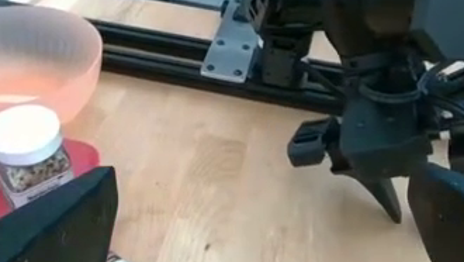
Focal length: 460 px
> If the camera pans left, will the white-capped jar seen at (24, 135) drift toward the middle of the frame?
yes
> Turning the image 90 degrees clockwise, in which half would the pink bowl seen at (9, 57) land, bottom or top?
top
